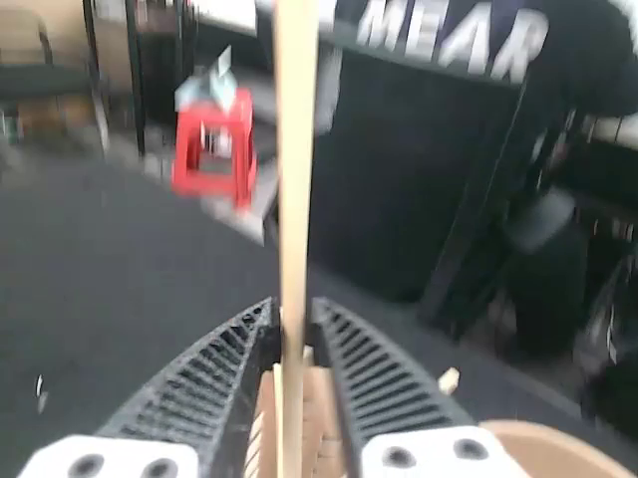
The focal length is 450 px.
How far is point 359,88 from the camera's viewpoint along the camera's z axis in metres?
0.632

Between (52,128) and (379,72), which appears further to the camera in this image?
(52,128)

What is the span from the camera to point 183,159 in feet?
4.767

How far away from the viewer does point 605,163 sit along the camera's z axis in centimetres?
120.2

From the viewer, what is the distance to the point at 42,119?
169.0 centimetres

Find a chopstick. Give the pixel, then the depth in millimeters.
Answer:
(296, 149), 100 millimeters

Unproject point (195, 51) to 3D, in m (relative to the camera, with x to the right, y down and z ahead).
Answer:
(-0.425, -0.656, 1.643)

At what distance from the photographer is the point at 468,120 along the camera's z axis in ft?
1.910

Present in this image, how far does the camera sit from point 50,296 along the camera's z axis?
1.298ft

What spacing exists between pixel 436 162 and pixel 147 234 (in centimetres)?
39.0

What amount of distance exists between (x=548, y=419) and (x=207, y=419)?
1.181ft

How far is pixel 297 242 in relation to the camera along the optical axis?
0.113 m

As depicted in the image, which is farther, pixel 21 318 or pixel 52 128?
pixel 52 128

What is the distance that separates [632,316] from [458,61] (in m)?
1.168

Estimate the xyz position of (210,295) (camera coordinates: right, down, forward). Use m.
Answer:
(-0.095, 0.058, 0.419)

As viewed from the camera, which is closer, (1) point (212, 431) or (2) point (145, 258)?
(1) point (212, 431)

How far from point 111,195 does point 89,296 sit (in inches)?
6.45

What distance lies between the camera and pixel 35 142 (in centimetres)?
164.3
